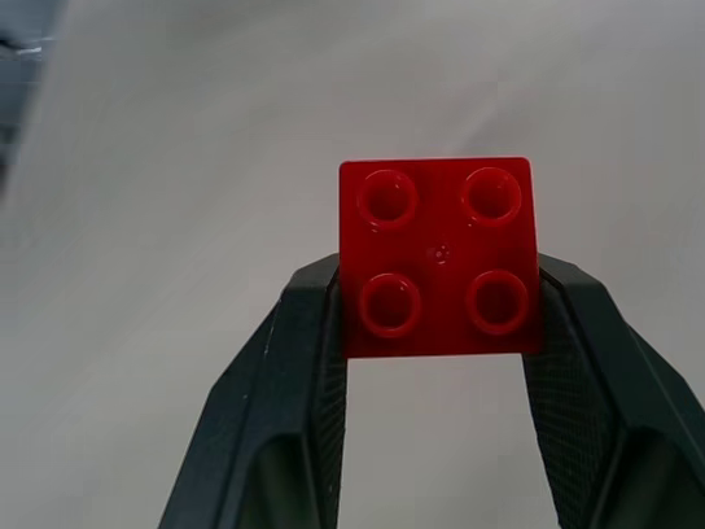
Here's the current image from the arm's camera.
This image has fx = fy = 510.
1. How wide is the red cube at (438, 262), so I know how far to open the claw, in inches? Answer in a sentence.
A gripper closing on the red cube at (438, 262) needs an opening of about 1.2 inches.
